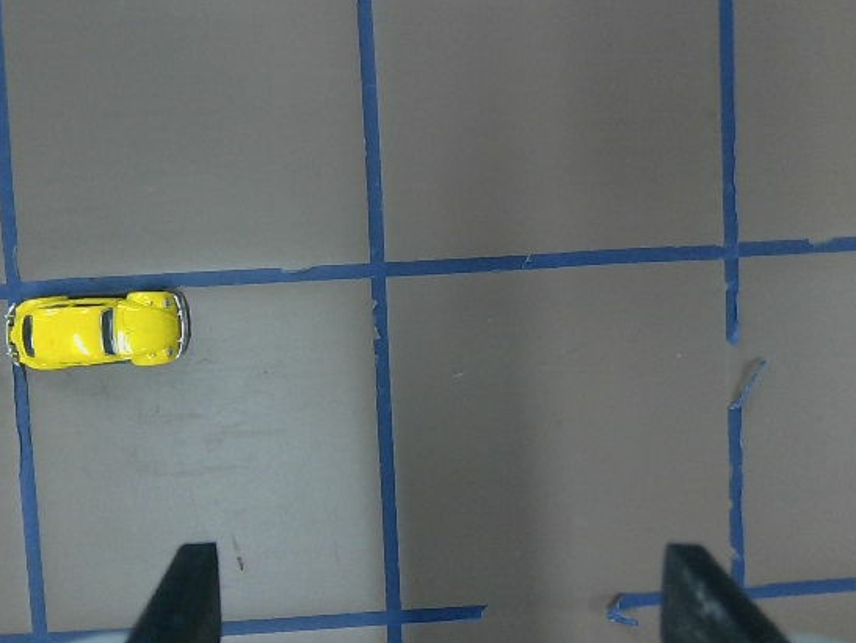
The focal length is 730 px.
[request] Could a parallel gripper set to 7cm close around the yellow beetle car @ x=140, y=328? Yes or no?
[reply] Yes
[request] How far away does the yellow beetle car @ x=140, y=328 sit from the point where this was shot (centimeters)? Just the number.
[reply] 45.9
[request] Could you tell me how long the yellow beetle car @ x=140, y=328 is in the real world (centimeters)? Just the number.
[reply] 11.4
